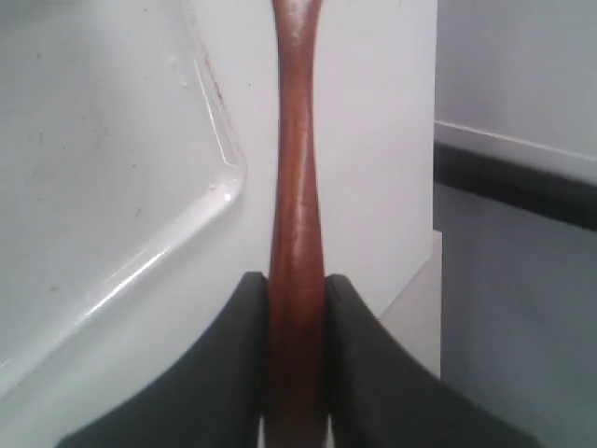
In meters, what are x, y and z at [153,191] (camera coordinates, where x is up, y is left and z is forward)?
(0.007, 0.099, 0.316)

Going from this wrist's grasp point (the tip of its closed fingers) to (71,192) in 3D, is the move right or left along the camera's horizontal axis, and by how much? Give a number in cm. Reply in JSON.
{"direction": "left", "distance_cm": 13.3}

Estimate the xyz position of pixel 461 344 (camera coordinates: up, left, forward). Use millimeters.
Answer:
(-375, -430, 1215)

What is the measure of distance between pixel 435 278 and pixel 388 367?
722 mm

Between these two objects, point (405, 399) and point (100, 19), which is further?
point (100, 19)

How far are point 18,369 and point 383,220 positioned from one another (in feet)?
1.354

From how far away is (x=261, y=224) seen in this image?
408 mm

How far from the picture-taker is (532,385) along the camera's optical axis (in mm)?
1129

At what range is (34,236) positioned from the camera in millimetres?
266

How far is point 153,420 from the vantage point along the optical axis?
61mm

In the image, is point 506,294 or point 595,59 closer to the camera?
point 595,59

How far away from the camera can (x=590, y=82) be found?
0.791 meters

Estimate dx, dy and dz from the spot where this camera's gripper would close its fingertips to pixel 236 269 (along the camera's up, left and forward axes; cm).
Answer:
(-2.6, 5.2, 27.8)

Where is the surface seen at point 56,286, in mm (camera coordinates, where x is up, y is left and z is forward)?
(-51, 147, 283)

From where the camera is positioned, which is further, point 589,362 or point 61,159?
point 589,362

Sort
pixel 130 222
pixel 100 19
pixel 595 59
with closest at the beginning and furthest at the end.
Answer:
pixel 100 19 < pixel 130 222 < pixel 595 59

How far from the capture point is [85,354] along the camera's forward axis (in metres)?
0.310

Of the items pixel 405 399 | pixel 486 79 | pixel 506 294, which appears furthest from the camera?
pixel 506 294

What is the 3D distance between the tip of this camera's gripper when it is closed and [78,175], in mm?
207

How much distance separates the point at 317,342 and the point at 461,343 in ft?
4.052

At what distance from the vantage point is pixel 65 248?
28.1 centimetres

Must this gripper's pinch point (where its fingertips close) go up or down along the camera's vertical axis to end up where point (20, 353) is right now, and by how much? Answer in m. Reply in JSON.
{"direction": "down", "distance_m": 0.058}

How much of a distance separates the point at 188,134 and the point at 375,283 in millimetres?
363

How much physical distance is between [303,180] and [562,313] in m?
1.097

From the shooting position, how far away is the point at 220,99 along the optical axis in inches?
13.26

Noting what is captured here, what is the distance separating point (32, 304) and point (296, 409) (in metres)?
0.234

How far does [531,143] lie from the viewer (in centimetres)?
91.5
